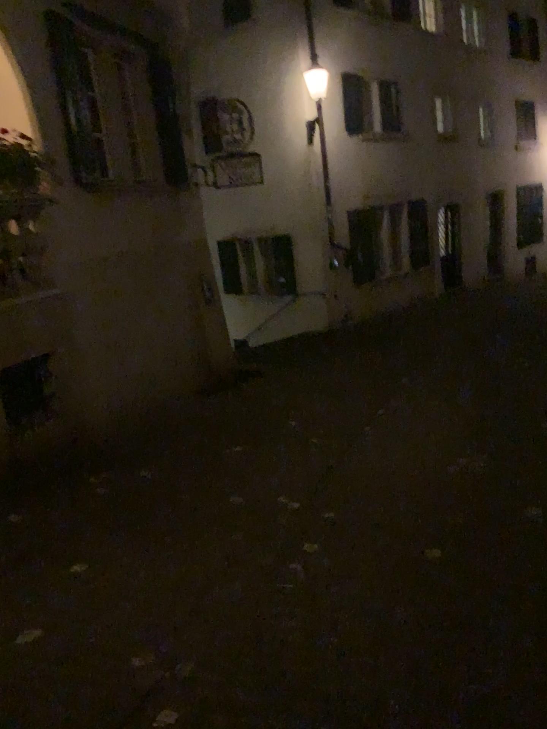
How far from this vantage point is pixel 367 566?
3.25 m

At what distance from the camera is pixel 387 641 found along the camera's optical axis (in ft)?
8.41

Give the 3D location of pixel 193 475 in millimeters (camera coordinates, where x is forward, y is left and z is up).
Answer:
(4926, 636, -966)

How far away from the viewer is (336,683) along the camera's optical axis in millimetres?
2326

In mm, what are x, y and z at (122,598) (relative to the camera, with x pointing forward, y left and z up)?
(3105, 765, -1235)

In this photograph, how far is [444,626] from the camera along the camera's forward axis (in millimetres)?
2625

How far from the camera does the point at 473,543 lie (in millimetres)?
3391

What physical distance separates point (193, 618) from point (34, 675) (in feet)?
2.37

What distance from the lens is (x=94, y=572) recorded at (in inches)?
133

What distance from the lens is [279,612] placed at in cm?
288

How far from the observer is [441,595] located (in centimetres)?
288

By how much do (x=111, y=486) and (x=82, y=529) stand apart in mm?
771

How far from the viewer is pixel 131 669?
2.54m

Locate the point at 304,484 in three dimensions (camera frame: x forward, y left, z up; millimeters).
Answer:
(4625, -249, -972)

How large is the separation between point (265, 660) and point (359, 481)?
2212 millimetres
